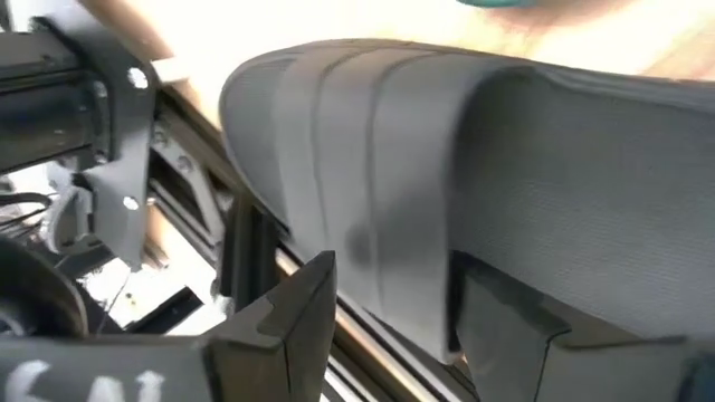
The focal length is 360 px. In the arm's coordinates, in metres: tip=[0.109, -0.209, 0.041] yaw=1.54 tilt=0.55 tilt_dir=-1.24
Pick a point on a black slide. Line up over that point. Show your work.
Black slide: at (420, 151)
Spot straight below the gripper: (393, 267)
Error right in the picture: about 0.007 m
Error up in the picture: about 0.040 m
Picture right, in the arm's axes = (cos(yaw), sin(yaw)) = (cos(1.54), sin(1.54)) = (0.031, 1.000)
Picture up, in the arm's axes = (-sin(yaw), cos(yaw)) = (-1.000, 0.031)
Move = error right * picture right + error up * picture up = 0.007 * (0.031, 1.000) + 0.040 * (-1.000, 0.031) = (-0.040, 0.008) m
Goal = tip + move = (0.109, -0.209) + (-0.040, 0.008) = (0.069, -0.201) m
Distance to move = sqrt((-0.040)^2 + 0.008^2) = 0.041 m
Lined up before moving (within 0.02 m)? 0.041 >= 0.02, so no
